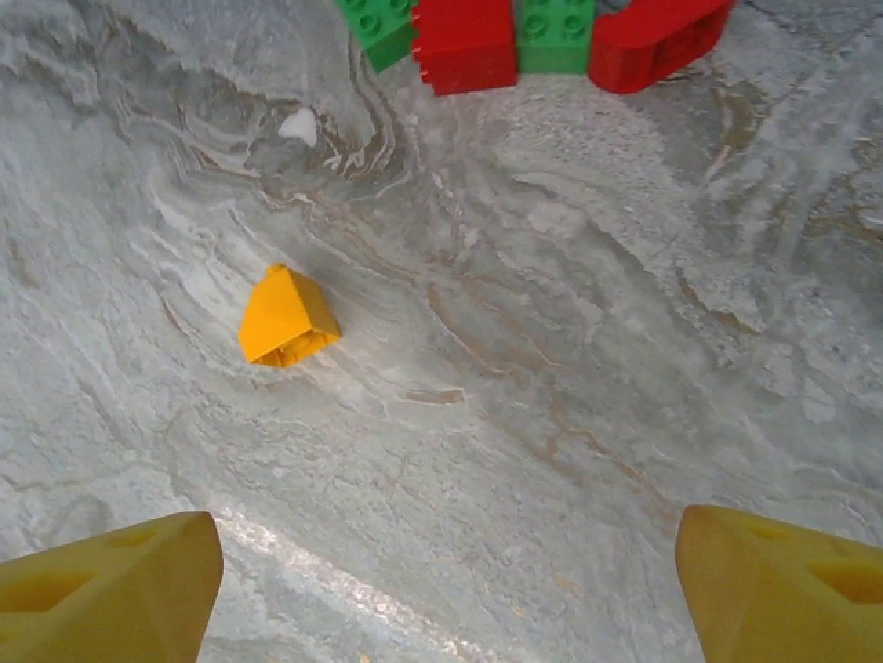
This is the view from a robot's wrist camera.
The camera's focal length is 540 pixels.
Distance from the end of the fingers to the orange wedge brick, please.
A: 0.08 m
B: 0.14 m
=> B
